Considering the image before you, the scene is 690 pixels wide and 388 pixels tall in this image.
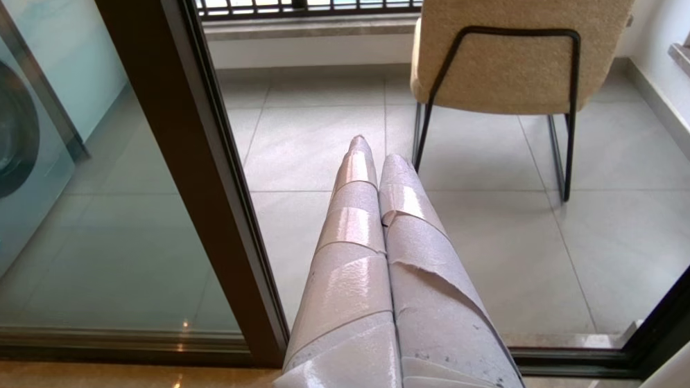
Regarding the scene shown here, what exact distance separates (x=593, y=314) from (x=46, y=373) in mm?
1575

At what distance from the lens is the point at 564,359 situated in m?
1.188

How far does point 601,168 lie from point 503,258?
0.653 m

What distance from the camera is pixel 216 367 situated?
47.46 inches

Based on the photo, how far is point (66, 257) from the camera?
3.096 ft

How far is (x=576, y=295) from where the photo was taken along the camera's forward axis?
4.510ft

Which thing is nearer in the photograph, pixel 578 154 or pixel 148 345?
pixel 148 345

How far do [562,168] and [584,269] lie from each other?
1.467 ft

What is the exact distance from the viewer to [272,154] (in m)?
1.930

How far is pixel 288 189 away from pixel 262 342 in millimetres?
783

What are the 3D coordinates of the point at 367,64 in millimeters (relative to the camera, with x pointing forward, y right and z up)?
(2344, 118, 658)

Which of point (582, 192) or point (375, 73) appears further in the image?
point (375, 73)

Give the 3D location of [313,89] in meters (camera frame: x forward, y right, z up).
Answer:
(2.265, -0.153, 0.514)

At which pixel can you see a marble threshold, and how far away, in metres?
(68, 385), 1.186 metres

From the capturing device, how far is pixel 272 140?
199.0cm

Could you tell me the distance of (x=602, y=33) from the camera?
3.944 feet

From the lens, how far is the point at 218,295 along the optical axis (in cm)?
99.1

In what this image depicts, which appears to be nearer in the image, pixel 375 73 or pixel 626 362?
pixel 626 362
